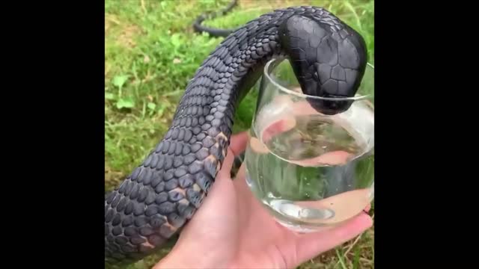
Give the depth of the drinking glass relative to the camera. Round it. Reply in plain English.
The camera's distance to the drinking glass comes out to 0.57 m.

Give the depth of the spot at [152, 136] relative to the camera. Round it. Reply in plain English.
The camera's distance to the spot at [152, 136] comes out to 0.77 m.

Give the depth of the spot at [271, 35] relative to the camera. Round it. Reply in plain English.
The camera's distance to the spot at [271, 35] comes out to 0.61 m.

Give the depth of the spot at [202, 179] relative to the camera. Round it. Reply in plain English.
The camera's distance to the spot at [202, 179] comes out to 0.55 m.

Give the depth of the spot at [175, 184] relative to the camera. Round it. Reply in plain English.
The camera's distance to the spot at [175, 184] comes out to 0.55 m.

